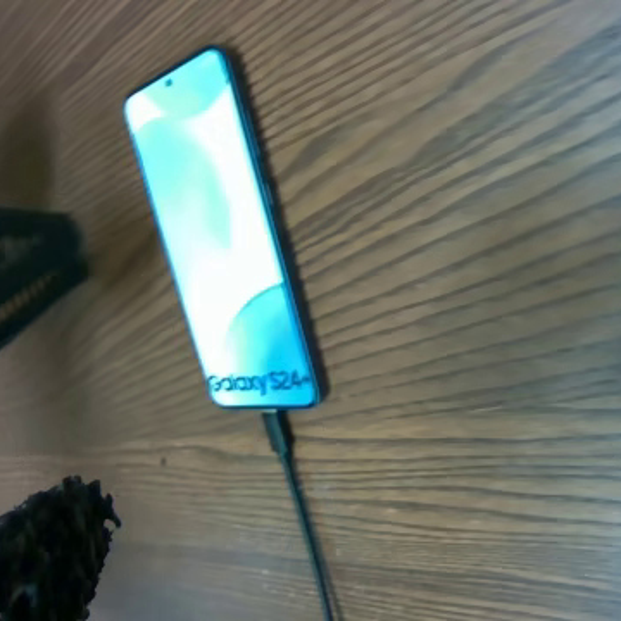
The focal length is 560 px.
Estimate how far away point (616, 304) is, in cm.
17.8
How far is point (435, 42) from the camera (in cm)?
18.6
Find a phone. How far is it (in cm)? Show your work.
Position in the image: (190, 119)
Opposite edges: (174, 68), (271, 408)
Apparent size = √((271 - 174)² + (408 - 68)²) = 354 px
True size ≈ 15.6 cm
Depth = focal length · true size / apparent size = 560 · 15.6 / 354 = 24.7 cm
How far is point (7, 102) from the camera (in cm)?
32.5
